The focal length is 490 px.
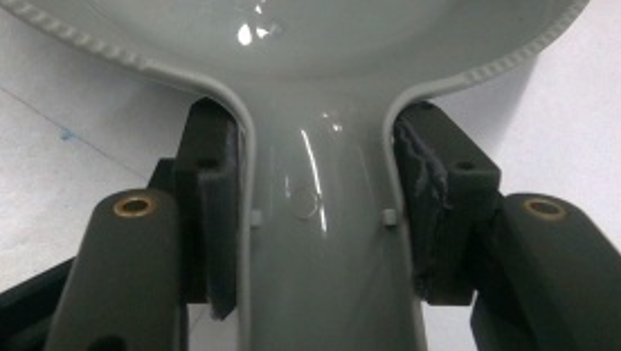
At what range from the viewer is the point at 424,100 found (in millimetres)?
103

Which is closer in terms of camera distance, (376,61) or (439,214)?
(439,214)

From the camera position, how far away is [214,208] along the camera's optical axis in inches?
3.03

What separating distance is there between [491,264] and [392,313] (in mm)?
17

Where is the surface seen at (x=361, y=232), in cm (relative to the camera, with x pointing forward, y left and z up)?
(8.7, -0.9, -1.0)

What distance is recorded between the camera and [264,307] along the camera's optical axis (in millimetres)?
80

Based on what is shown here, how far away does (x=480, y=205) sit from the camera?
78 mm

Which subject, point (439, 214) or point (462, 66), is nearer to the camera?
point (439, 214)

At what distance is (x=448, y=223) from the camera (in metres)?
0.079

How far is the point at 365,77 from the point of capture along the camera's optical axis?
11.4 cm

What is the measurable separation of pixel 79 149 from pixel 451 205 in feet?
0.279

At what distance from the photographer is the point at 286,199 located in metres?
0.089

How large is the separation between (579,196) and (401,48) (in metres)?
0.068

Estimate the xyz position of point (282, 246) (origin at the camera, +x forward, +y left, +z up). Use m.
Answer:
(0.085, 0.005, -0.012)

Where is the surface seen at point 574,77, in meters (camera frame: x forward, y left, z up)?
(0.154, -0.081, 0.030)

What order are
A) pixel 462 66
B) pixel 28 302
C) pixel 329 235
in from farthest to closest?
pixel 462 66
pixel 329 235
pixel 28 302

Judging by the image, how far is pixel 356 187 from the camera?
0.298ft

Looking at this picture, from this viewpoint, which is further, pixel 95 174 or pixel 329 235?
pixel 95 174

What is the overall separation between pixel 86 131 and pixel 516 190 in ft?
0.375

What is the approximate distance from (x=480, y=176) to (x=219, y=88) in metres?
0.049

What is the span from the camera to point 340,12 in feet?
0.415

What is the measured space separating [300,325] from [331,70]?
0.063 meters

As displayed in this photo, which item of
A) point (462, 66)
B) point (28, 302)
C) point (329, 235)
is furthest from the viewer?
point (462, 66)
